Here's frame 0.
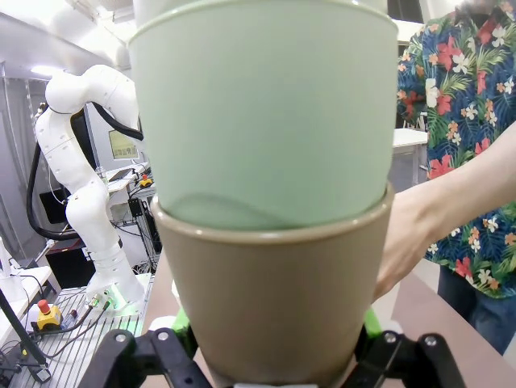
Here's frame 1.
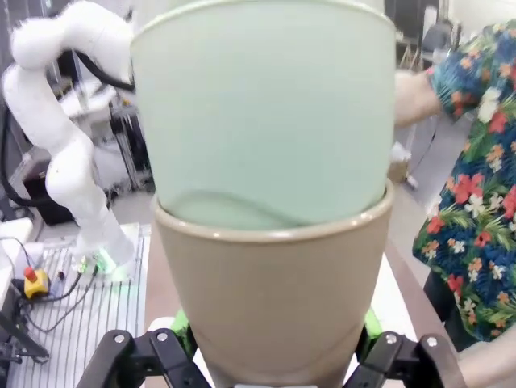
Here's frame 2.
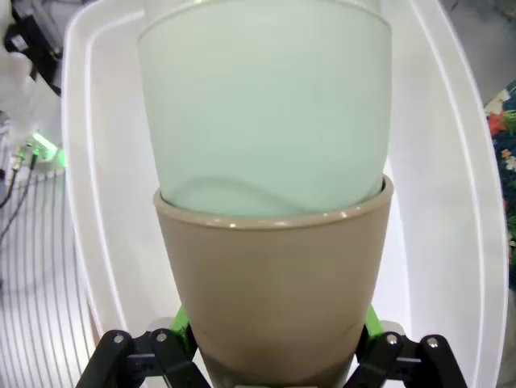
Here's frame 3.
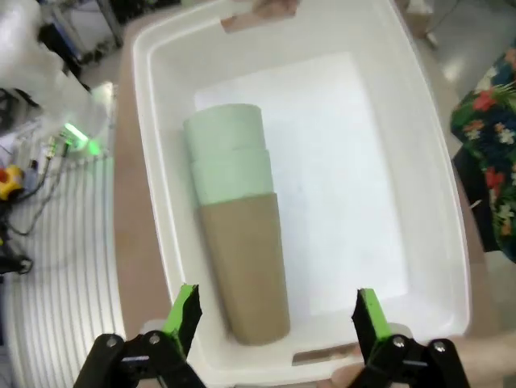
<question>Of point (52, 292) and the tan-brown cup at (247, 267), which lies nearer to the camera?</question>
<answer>the tan-brown cup at (247, 267)</answer>
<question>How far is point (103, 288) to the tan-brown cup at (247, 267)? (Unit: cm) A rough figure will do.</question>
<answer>47 centimeters</answer>
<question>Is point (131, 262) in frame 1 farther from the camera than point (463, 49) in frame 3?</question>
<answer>no</answer>
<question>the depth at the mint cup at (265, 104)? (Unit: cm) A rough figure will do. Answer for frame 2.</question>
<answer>5 centimeters</answer>
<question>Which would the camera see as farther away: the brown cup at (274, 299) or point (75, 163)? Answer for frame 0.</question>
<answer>point (75, 163)</answer>
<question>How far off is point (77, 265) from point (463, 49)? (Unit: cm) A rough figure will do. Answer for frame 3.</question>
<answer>278 centimeters</answer>
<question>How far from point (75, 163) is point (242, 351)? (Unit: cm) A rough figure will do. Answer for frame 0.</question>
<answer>82 centimeters</answer>
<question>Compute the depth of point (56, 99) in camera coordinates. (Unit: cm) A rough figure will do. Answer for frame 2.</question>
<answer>51 centimeters</answer>
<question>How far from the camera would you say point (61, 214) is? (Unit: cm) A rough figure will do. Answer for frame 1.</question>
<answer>194 centimeters</answer>
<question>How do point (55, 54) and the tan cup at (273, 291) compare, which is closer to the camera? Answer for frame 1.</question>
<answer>the tan cup at (273, 291)</answer>
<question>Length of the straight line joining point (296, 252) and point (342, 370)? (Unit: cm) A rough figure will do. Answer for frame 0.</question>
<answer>6 centimeters</answer>
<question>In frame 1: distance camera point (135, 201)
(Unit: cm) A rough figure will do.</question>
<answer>223 centimeters</answer>
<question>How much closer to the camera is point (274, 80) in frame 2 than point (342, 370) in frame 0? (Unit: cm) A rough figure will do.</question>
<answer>4 centimeters</answer>
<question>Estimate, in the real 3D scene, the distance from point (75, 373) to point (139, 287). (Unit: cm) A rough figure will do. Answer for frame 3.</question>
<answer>36 centimeters</answer>
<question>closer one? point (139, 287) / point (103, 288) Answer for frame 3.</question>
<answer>point (139, 287)</answer>
